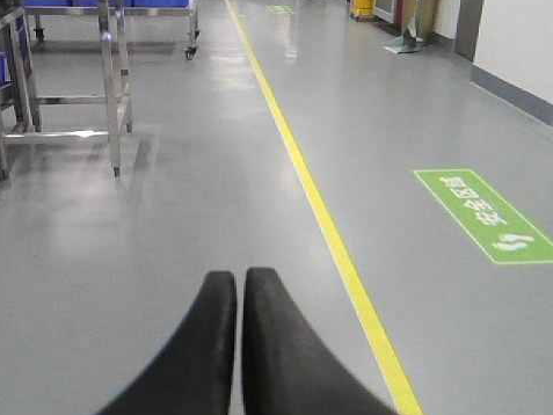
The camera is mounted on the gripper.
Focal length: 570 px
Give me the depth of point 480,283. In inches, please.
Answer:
72.0 in.
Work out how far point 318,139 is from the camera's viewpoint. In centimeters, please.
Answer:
290.4 cm.
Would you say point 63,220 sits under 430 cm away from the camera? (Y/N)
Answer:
Y.
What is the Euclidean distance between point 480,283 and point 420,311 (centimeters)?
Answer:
26.2 cm.
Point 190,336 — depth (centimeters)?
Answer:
9.1 cm.
